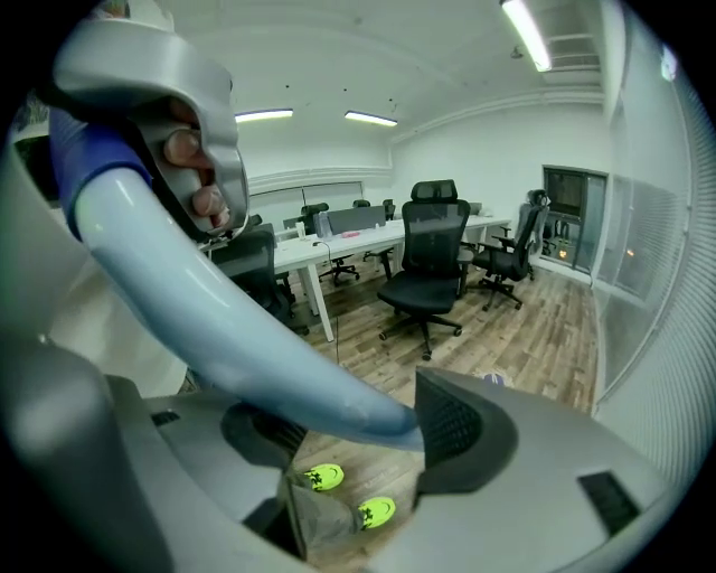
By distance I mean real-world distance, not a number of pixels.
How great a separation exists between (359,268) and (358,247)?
2039mm

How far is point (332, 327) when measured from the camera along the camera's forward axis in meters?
1.826

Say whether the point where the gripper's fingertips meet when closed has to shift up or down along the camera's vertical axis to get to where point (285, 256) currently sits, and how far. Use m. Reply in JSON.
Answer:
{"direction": "up", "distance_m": 0.303}

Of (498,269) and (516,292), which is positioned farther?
(516,292)

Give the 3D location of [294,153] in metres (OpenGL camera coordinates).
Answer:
(-1.649, 3.402, -3.464)

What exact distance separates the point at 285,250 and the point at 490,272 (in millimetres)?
2149

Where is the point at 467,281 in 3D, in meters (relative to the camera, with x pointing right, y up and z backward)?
(1.651, 0.103, -2.354)

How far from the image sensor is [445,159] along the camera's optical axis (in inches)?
129.00

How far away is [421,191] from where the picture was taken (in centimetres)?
131.8

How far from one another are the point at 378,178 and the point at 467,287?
478.1cm

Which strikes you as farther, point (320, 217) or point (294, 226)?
point (294, 226)

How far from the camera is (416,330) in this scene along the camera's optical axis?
161.1 centimetres

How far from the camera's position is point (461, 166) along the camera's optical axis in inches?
119.79

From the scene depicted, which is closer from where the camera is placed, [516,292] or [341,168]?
[516,292]

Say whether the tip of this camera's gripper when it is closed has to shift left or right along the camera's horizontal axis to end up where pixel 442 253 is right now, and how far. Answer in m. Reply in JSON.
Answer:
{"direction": "right", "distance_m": 0.714}

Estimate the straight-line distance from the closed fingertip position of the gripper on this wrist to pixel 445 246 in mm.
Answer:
1474

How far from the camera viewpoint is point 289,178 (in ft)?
12.228

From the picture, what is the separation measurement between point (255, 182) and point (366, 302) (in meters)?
4.056

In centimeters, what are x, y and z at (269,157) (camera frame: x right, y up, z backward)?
(-222.5, 320.8, -323.4)

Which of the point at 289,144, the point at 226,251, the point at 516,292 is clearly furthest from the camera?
the point at 289,144

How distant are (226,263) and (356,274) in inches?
87.44

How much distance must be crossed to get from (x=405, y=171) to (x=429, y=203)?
422.6cm

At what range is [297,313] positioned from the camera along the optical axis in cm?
214.5

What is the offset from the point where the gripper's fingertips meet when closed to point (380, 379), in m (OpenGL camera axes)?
(0.165, -0.639, -1.071)

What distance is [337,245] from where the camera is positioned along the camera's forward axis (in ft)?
4.603

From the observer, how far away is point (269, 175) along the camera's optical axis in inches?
135.33

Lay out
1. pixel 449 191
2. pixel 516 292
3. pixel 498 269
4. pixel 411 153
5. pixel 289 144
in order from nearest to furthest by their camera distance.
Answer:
pixel 449 191 < pixel 498 269 < pixel 516 292 < pixel 289 144 < pixel 411 153
